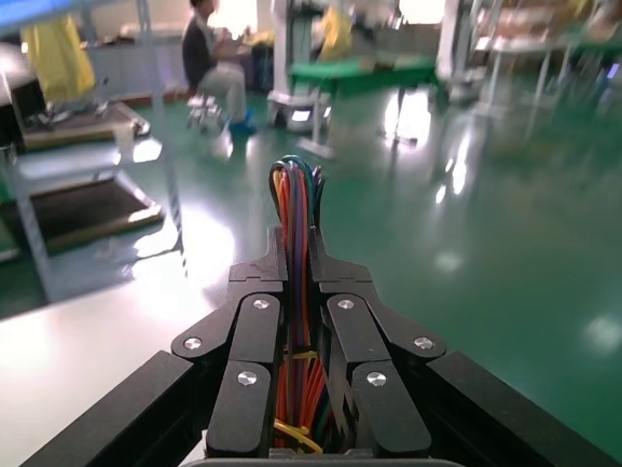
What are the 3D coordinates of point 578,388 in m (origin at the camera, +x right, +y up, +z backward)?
(0.944, -0.553, -1.758)

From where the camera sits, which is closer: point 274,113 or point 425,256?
point 425,256

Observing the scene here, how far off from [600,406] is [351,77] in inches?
105.08

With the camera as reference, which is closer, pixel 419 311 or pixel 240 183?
pixel 419 311

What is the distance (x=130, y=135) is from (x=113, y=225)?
0.35 m

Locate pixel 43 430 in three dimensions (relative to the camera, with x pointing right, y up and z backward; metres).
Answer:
(-0.399, -0.295, -0.660)

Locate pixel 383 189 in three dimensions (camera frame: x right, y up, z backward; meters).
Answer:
(0.494, 0.309, -3.361)

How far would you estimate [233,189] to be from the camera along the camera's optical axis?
130.71 inches

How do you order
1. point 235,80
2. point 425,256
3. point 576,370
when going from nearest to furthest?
1. point 576,370
2. point 425,256
3. point 235,80

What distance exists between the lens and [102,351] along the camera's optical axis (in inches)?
32.04

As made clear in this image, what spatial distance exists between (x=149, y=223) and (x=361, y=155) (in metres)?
2.54

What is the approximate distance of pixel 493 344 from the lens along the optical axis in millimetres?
1955

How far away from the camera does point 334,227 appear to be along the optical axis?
2.88 meters

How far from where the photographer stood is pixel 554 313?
7.006ft

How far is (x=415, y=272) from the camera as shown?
2.42 m

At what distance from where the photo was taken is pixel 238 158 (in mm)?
3939

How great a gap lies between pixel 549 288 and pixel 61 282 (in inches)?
82.86

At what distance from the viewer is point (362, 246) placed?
2.66 meters

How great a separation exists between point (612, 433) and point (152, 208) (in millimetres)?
1795

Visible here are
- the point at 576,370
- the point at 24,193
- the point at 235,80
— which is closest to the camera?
the point at 24,193

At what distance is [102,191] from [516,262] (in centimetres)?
205.9

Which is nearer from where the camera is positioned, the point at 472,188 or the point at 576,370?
the point at 576,370

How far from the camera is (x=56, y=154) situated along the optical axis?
1.56m
